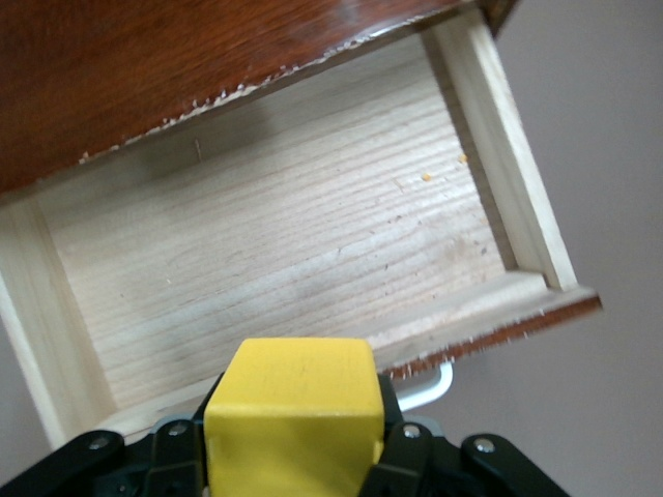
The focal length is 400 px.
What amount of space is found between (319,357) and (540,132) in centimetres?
35.4

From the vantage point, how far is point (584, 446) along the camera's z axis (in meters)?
0.376

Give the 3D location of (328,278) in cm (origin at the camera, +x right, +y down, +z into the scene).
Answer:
(-0.4, 1.9, 27.9)

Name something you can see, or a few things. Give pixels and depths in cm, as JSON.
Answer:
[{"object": "small bright yellow block", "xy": [291, 415], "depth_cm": 10.9}]

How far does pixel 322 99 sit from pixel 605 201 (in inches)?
11.53

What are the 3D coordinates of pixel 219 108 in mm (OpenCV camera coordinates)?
(-56, -69, 194)

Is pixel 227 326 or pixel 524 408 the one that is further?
pixel 524 408

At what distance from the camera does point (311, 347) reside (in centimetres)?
14.5

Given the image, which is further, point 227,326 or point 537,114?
point 537,114

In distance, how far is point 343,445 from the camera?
11.1 cm

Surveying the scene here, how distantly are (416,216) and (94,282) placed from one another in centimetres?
23.3

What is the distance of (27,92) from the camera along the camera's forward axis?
196mm

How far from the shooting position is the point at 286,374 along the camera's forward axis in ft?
0.413

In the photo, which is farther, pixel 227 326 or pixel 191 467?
pixel 227 326

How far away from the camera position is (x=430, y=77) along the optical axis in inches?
10.65

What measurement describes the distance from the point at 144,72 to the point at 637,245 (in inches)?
16.96

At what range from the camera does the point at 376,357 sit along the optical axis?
0.737 ft

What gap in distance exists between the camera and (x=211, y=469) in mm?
112
